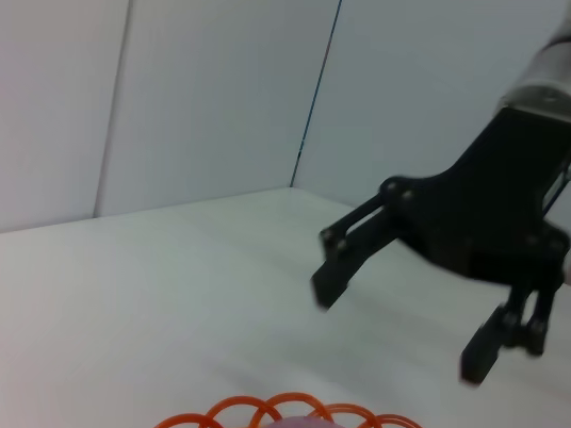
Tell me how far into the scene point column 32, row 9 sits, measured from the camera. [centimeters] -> It's 45.7 cm away.
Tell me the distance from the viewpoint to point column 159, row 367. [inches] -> 14.8 in, roughly.
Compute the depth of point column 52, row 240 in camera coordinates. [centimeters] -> 51.8 cm from the camera.
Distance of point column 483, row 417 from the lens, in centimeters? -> 41.6 cm.
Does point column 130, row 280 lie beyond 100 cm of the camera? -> no
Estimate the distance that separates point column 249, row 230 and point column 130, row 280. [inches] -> ~8.1 in
